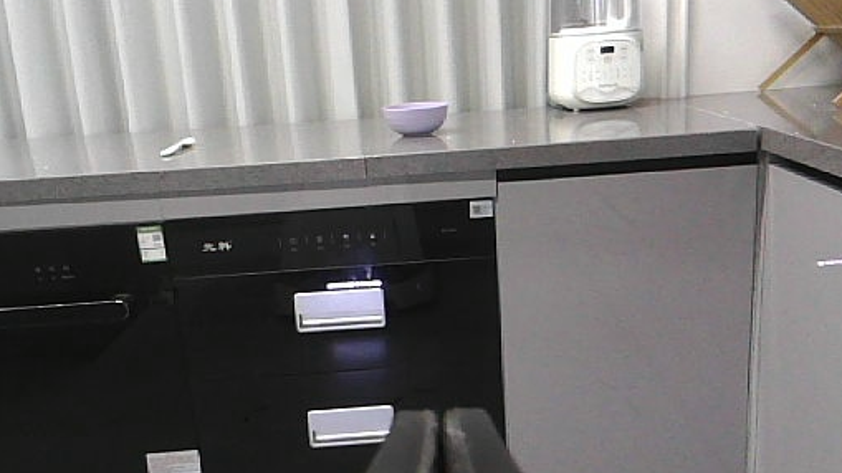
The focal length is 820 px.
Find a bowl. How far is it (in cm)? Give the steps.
Position in the image: (416, 118)
Edges: (384, 118), (445, 118)
Apparent size = 445 − 384 = 61 px
True size ≈ 11.8 cm
Distance = focal length × true size / apparent size = 820 × 11.8 / 61 = 158.6 cm
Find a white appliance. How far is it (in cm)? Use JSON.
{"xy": [596, 33], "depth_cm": 178.3}
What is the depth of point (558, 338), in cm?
152.4
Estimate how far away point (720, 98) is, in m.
1.88
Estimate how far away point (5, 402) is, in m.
1.52
